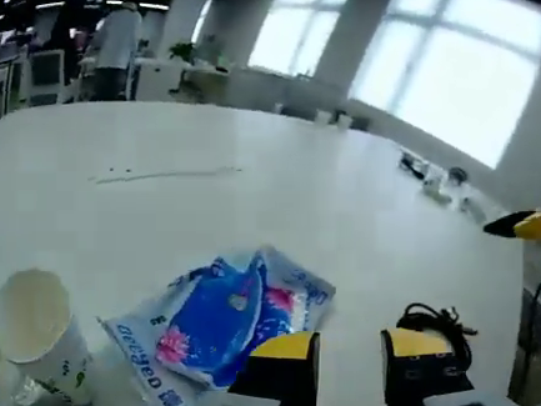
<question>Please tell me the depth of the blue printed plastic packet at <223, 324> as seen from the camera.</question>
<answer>approximately 192 mm</answer>
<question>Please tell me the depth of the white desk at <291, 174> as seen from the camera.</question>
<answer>approximately 582 mm</answer>
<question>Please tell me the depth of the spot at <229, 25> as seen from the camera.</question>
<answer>approximately 4362 mm</answer>
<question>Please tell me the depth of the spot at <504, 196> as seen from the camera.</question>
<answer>approximately 1518 mm</answer>
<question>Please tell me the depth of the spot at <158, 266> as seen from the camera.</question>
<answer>approximately 263 mm</answer>
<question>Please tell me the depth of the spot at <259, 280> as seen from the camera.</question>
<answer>approximately 220 mm</answer>
